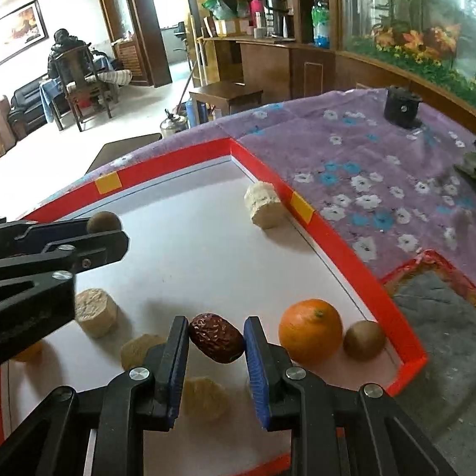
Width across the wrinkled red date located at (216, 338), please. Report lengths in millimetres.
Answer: 19 millimetres
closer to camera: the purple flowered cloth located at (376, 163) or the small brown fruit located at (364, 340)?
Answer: the small brown fruit
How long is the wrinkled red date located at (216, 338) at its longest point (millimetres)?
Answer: 28 millimetres
